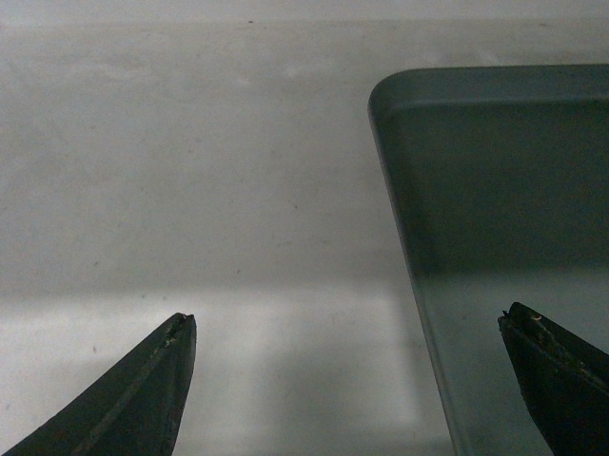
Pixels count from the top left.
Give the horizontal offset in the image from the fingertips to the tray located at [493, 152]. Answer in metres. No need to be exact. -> right: 0.08 m
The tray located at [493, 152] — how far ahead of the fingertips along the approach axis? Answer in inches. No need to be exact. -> 4 in
